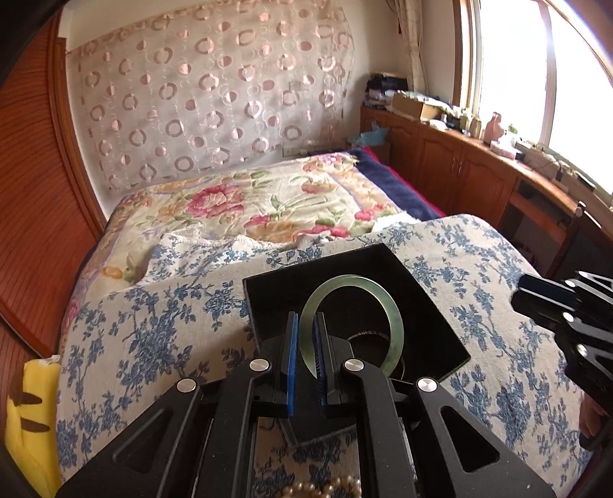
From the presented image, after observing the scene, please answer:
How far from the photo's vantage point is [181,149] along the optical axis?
1553 millimetres

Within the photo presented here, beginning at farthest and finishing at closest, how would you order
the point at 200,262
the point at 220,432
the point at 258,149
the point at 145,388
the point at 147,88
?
the point at 258,149
the point at 147,88
the point at 200,262
the point at 145,388
the point at 220,432

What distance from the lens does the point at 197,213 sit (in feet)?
2.992

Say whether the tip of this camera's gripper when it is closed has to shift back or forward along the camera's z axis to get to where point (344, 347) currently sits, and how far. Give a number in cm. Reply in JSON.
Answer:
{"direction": "back", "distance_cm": 3.8}

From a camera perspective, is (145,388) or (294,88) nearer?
(145,388)

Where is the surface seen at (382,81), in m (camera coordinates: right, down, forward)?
(0.639, -1.507, 1.480)

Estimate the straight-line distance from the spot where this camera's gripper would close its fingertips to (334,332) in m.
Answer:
0.076

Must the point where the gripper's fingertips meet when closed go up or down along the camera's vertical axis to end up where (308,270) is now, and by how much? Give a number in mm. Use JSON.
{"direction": "up", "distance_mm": 27}

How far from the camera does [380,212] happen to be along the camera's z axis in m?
0.860

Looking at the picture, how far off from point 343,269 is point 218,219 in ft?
2.561

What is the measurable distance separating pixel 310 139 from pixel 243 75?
822 mm

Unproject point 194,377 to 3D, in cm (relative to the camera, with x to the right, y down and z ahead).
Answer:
(-9.9, 10.3, 17.3)

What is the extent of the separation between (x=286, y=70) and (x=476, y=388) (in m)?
2.066

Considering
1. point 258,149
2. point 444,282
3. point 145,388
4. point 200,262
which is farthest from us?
point 258,149

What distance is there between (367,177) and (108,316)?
115.7cm

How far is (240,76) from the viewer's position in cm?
133.6

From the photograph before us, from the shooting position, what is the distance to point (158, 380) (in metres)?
0.166

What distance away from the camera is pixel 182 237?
29.75 inches

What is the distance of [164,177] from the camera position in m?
1.638

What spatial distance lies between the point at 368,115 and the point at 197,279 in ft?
6.907

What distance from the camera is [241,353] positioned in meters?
0.192

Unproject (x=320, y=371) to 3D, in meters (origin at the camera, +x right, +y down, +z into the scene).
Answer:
(0.005, 0.041, 0.080)

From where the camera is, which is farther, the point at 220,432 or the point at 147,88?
the point at 147,88

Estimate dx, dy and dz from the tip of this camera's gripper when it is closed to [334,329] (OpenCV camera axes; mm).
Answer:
(25, 25, 67)

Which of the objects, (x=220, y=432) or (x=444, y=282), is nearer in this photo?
(x=220, y=432)

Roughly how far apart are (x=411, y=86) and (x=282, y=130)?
1198 millimetres

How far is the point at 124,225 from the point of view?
80.4cm
